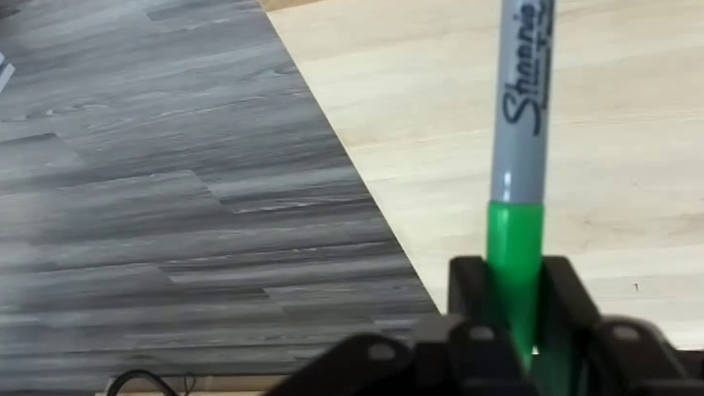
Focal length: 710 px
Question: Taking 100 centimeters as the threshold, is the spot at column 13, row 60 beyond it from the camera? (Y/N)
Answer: Y.

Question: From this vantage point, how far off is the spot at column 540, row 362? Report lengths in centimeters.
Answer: 16.0 centimeters.

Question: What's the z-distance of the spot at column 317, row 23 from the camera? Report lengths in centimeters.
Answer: 46.1 centimeters.

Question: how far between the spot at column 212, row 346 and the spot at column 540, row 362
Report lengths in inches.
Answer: 142.4 inches.

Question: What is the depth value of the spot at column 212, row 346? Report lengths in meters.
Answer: 3.625 meters.

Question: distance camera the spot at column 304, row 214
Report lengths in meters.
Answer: 2.439 meters.

